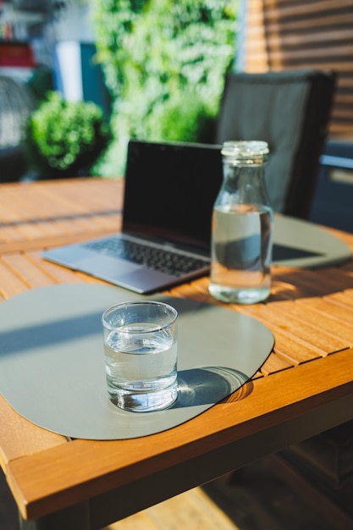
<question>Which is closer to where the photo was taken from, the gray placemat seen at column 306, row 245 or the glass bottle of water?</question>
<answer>The glass bottle of water is closer to the camera.</answer>
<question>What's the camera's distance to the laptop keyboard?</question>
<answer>The laptop keyboard sits about 1353 millimeters away.</answer>
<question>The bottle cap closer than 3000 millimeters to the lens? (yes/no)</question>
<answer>Yes</answer>
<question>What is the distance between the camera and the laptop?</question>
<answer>Maybe 1422 millimeters.</answer>
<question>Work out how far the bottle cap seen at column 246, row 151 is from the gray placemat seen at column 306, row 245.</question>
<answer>333 millimeters</answer>
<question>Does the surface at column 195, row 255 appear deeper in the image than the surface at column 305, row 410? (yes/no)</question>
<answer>Yes</answer>
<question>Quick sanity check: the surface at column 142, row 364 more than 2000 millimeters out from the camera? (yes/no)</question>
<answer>No</answer>
